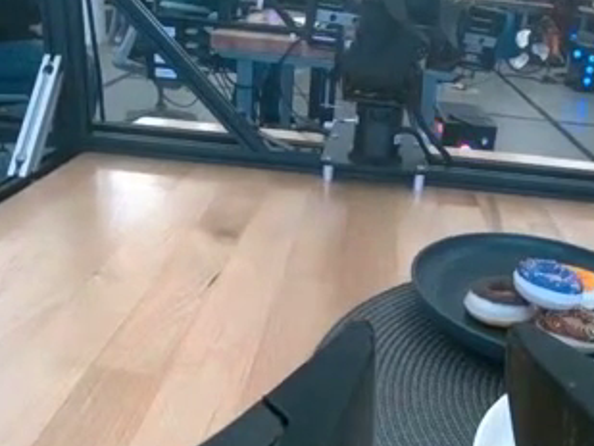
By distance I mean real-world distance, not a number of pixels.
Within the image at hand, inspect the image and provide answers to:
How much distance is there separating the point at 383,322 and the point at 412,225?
0.196 metres

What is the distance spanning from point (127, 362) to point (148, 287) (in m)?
0.096

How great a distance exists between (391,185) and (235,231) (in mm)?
223

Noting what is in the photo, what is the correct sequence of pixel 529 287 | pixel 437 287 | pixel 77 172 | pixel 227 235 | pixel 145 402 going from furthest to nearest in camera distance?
pixel 77 172, pixel 227 235, pixel 437 287, pixel 529 287, pixel 145 402

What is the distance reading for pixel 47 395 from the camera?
1.160ft

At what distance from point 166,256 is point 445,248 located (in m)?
0.225

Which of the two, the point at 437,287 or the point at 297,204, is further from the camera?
the point at 297,204

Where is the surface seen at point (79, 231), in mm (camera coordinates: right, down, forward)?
(-183, 9, 561)

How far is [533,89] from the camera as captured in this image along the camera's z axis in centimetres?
380.7

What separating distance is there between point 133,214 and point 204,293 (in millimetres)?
171

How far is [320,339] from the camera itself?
415 mm

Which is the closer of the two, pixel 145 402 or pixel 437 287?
pixel 145 402

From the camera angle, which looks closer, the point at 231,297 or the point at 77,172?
the point at 231,297

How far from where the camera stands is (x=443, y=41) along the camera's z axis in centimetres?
55.2

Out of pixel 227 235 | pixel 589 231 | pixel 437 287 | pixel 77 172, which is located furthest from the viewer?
pixel 77 172

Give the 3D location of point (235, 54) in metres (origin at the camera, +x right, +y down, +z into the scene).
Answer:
(-0.163, -0.461, 1.797)

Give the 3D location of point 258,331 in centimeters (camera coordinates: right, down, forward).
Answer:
(-2.5, 7.3, 42.1)

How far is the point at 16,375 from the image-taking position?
1.213 ft

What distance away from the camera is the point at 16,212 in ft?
1.952

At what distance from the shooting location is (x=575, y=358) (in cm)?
8.4

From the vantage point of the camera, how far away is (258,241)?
0.557 meters

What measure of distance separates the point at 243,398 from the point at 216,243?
0.218m

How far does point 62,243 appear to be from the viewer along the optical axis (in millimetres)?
538
